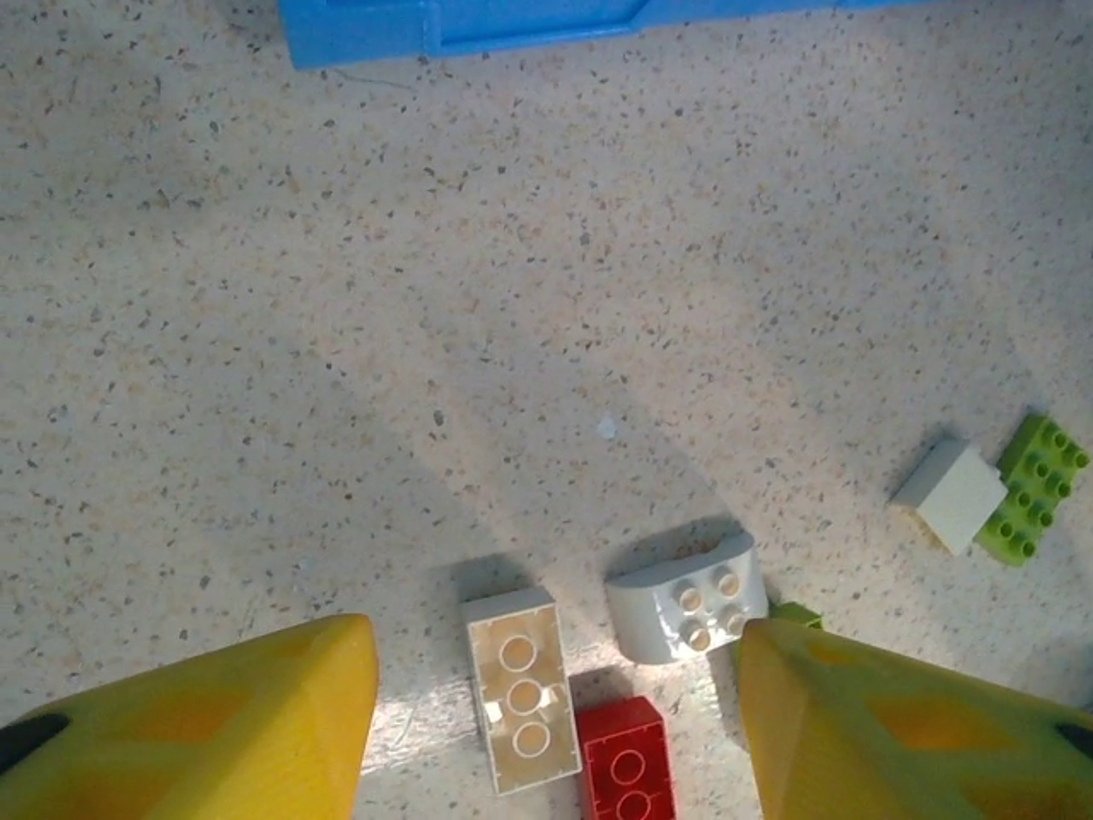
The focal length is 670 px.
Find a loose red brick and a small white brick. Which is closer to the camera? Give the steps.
Loose red brick: at (624, 766), depth ~ 24.3 cm
Small white brick: at (950, 496), depth ~ 27.9 cm
Comparison: 24.3 < 27.9
Answer: loose red brick
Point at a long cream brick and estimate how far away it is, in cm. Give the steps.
Position in the image: (520, 692)
Edge pixels: (506, 594), (537, 783)
Size in the image = sqrt((537 - 506)**2 + (783 - 594)**2) = 192 px
Actual size ~ 6.6 cm
Depth = focal length * actual size / size in the image = 670 * 6.6 / 192 = 23.0 cm
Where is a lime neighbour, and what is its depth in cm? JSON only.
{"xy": [1034, 487], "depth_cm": 29.6}
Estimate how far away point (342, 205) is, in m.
0.226
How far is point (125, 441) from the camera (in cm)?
21.3
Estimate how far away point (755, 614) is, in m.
0.254
